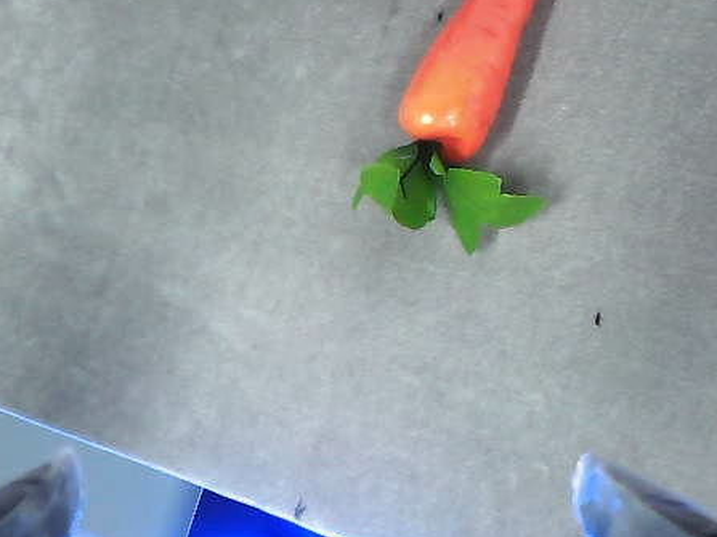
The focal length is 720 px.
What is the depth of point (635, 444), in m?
0.302
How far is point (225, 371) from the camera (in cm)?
37.0
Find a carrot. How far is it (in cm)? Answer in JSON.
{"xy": [457, 85], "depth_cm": 30.6}
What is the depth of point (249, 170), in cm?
37.8
